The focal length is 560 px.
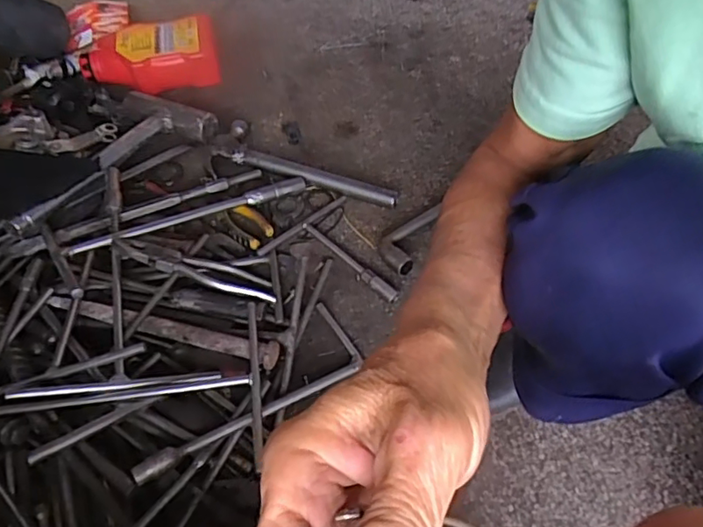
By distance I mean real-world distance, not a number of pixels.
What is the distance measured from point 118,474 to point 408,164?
0.55 m

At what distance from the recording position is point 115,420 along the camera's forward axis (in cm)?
54.8

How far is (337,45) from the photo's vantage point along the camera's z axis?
1018 millimetres

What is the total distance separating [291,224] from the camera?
74.0 centimetres

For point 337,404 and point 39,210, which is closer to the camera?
point 337,404

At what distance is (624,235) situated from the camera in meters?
0.23

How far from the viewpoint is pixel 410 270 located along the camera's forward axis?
69.3 centimetres

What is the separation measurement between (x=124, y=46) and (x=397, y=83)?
0.45 metres

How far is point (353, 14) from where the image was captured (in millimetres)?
1077

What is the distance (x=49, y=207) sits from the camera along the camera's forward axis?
2.283 feet

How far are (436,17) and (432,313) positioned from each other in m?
0.99

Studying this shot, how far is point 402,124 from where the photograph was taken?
880 mm

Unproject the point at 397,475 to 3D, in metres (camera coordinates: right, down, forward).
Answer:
(0.013, 0.058, 0.155)

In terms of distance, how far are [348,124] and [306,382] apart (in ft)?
1.48

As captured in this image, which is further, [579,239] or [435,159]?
[435,159]

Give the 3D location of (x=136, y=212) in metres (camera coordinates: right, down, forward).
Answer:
(-0.282, -0.067, 0.738)

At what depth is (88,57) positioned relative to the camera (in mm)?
939

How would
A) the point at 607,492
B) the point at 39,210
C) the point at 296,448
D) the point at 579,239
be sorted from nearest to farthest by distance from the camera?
the point at 296,448, the point at 579,239, the point at 607,492, the point at 39,210

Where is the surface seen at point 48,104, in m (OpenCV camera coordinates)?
(-0.465, -0.244, 0.866)

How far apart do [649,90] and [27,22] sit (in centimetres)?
89.8

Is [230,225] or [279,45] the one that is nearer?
[230,225]

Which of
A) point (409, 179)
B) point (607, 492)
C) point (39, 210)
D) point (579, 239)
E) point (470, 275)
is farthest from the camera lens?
point (409, 179)

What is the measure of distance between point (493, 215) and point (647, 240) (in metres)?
0.10
